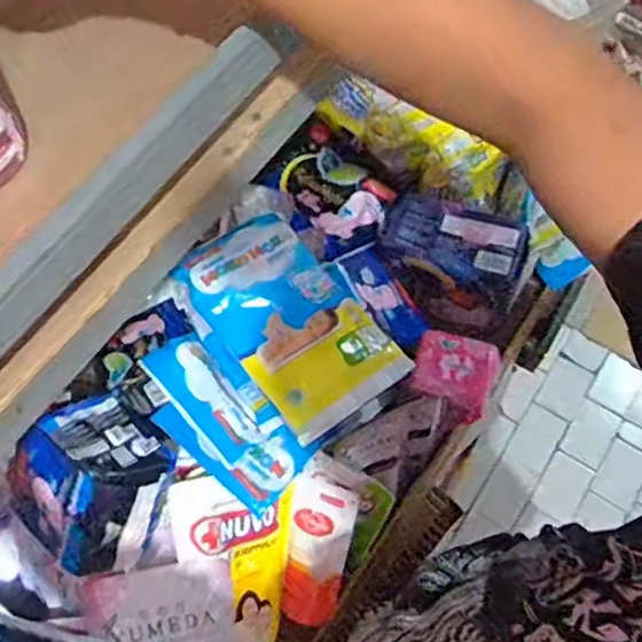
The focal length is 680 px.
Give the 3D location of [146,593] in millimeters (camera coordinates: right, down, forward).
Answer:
(-167, 259, 650)

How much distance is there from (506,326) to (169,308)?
0.38 metres

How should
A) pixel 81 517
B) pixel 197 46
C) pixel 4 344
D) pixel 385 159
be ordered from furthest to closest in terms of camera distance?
1. pixel 385 159
2. pixel 81 517
3. pixel 197 46
4. pixel 4 344

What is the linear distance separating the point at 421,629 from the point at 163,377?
332 millimetres

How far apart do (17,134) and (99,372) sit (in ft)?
1.09

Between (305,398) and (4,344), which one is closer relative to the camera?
(4,344)

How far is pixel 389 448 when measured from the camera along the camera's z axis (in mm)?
723

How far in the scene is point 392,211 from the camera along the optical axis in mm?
780

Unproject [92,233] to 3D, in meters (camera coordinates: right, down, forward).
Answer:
(-0.133, -0.051, 0.396)

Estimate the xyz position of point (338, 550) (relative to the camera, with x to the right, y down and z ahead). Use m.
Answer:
(0.018, 0.230, 0.683)

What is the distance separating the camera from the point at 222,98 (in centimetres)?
40.0

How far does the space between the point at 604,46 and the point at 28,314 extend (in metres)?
0.86

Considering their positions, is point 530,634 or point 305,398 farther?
point 305,398

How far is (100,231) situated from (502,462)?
1.31 m

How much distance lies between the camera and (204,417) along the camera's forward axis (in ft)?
2.07

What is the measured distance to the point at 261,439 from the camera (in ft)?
2.12

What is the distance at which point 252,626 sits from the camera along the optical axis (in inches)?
26.70

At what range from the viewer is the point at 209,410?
2.069 feet

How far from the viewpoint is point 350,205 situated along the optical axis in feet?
2.81

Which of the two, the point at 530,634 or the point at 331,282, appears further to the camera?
the point at 331,282

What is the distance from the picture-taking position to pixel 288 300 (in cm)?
66.8

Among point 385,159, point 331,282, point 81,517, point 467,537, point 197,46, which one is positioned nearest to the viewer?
point 197,46

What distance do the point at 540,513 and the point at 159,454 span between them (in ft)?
3.77
